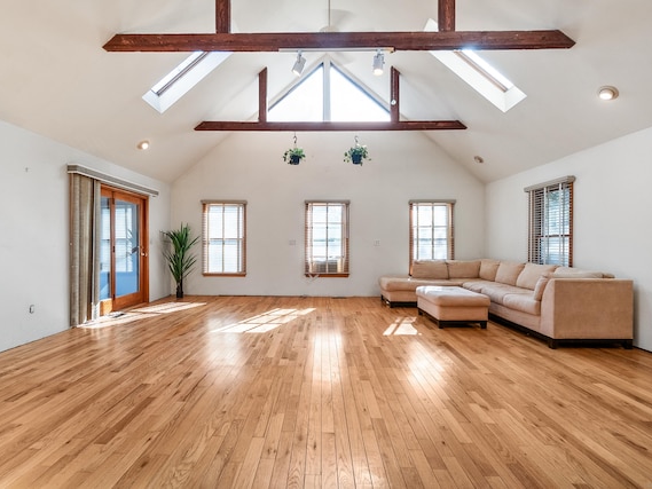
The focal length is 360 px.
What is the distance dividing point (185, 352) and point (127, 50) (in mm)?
3179

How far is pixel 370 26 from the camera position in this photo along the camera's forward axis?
560 centimetres

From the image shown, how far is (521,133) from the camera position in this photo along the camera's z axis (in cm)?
545

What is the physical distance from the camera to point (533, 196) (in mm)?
6127

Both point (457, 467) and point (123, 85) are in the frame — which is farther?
point (123, 85)

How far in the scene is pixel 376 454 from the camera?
194cm

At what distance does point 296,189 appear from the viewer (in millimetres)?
7733

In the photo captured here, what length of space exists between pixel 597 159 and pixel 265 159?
5757 mm

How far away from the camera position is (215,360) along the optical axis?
3.50 meters

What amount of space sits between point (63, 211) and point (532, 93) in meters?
6.22

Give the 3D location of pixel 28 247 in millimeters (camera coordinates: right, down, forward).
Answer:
(-3383, 39, 4081)

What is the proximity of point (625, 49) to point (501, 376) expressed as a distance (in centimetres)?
323

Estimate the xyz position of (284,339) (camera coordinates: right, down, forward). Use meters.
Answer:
(-0.49, 1.13, 4.28)

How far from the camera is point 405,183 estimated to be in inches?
305

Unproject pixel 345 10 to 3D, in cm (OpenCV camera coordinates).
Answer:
(29, -344, 529)

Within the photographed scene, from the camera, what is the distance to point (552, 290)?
4.02 meters

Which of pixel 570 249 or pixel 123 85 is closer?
pixel 123 85

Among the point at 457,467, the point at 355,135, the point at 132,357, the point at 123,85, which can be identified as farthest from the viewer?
the point at 355,135

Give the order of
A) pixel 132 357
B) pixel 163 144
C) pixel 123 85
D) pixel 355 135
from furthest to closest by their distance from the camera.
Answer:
pixel 355 135, pixel 163 144, pixel 123 85, pixel 132 357

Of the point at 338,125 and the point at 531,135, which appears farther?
the point at 338,125

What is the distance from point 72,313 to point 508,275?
664cm

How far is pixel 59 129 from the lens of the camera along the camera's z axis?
4.39 metres

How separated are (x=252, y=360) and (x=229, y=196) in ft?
16.2
